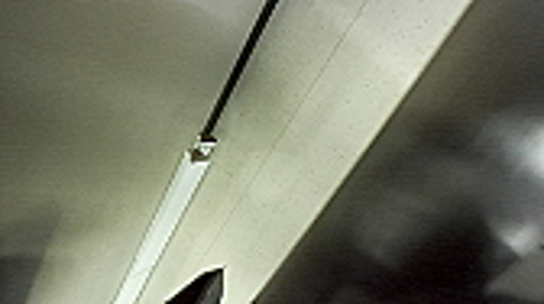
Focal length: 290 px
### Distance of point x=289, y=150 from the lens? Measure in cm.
80.9

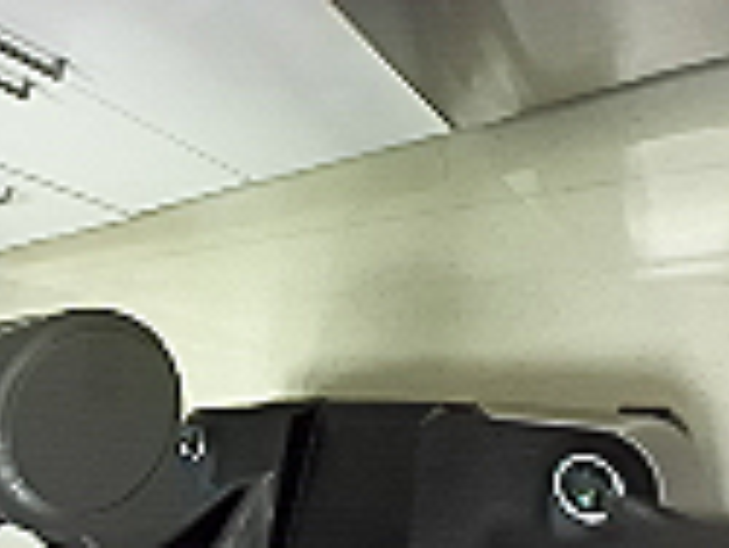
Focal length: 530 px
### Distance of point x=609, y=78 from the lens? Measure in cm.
71.9

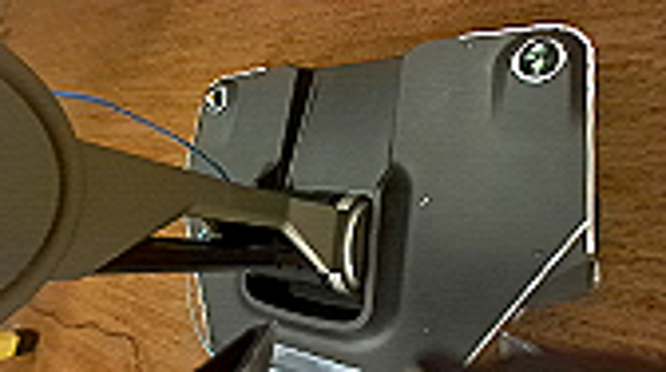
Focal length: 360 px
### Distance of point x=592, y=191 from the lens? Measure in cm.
38.1

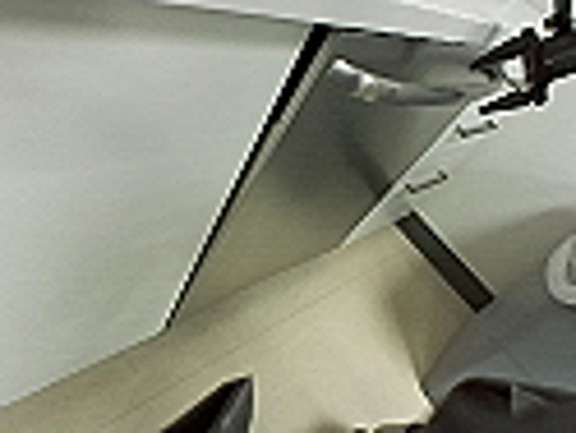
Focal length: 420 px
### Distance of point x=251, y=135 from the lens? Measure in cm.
53.5

